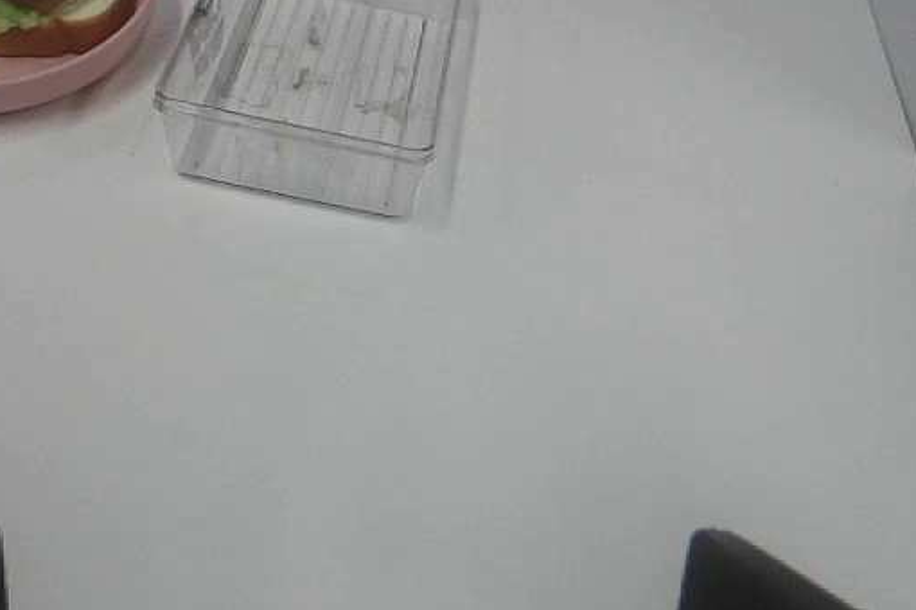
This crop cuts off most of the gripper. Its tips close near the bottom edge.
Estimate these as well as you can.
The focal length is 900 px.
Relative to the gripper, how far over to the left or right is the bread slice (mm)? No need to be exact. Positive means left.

128

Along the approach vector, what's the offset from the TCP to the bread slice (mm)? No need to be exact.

405

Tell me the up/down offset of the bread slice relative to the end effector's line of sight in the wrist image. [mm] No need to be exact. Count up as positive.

68

